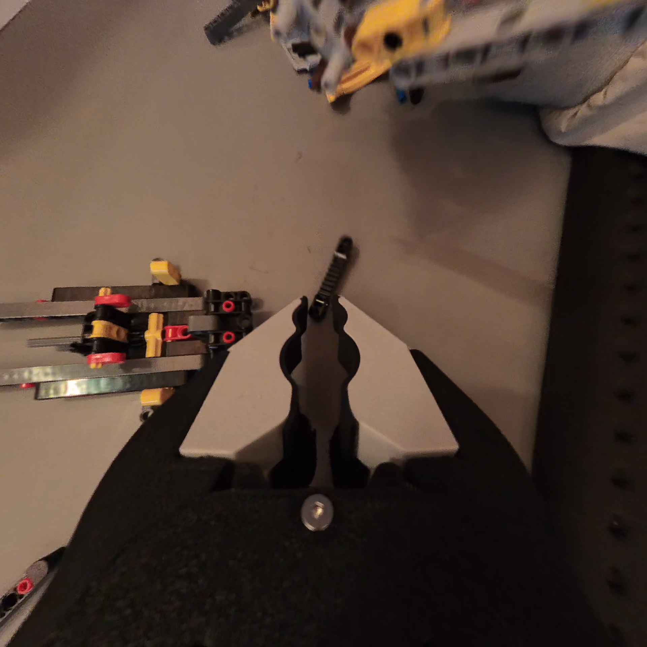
Q: Depth of the point at x=431, y=174 from the viewer? Report lengths in cm. A rough figure will do. Write numbers in words.
A: twenty centimetres
Q: I'd like the distance from the camera to the point at x=190, y=154. Report lengths in cm. A rough figure will do. Write numbers in words.
A: nineteen centimetres
Q: Tell me if the point at x=623, y=363 is beyond 23 centimetres from the camera. Write 1 for yes and 0 for no.
A: 0
Q: Give the depth of the point at x=284, y=397 relative to the camera. Report lengths in cm. A rough figure will do. Write numbers in words.
A: eight centimetres
Q: Looking at this photo, what's the depth of the point at x=68, y=138? Report lengths in cm. A rough figure will do. Write numbers in words.
A: eighteen centimetres
Q: Is the point at x=158, y=449 out past 3.4 centimetres from the camera? Write 1 for yes and 0 for no.
A: 1
